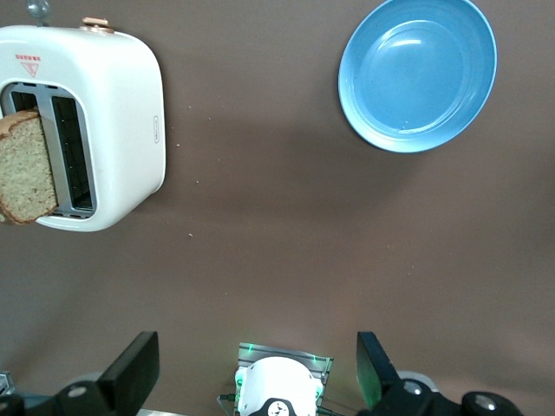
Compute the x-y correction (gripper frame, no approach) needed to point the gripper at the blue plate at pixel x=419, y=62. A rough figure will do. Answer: The gripper should go 19 centimeters right and 24 centimeters up.
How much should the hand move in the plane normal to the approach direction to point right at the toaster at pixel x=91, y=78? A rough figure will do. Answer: To center the toaster at pixel x=91, y=78 on the tool axis, the gripper moves 18 centimeters left and 18 centimeters up.
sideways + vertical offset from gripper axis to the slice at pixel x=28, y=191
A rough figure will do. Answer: To center the slice at pixel x=28, y=191 on the tool axis, the gripper moves 26 centimeters left and 7 centimeters up.
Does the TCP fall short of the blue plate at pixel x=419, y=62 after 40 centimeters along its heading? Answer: nope
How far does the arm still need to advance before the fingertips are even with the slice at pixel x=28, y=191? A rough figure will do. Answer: Approximately 19 centimeters.
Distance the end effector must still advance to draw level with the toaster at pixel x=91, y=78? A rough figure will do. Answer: Roughly 18 centimeters ahead of the tips.
